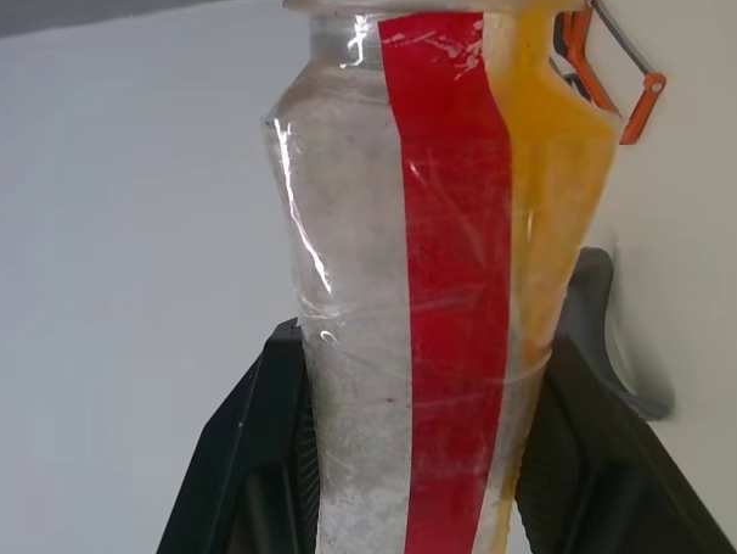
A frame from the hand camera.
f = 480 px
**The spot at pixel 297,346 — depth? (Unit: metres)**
The camera is 0.076 m from the spot at pixel 297,346.

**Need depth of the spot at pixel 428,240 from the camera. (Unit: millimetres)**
Looks like 62 mm.

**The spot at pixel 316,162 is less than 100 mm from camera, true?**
Yes

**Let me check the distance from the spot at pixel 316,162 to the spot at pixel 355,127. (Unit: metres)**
approx 0.007 m

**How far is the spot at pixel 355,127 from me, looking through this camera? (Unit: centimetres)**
About 6.2 cm from the camera.

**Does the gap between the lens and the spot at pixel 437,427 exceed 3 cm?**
Yes

